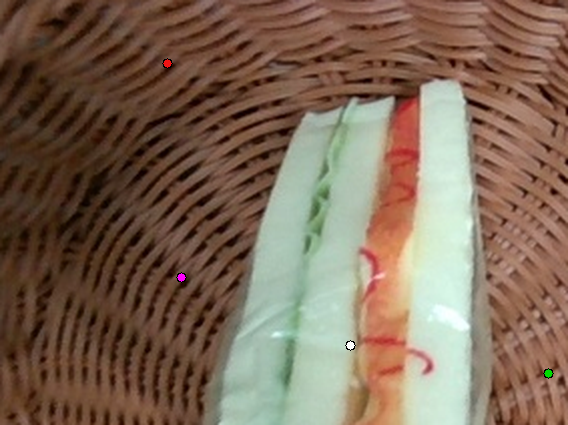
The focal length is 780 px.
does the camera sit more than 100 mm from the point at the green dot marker yes
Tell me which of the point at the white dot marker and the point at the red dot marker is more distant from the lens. point at the red dot marker
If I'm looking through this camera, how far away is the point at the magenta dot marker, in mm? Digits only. 244
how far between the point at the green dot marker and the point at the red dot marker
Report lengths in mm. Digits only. 139
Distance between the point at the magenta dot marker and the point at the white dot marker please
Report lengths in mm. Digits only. 98
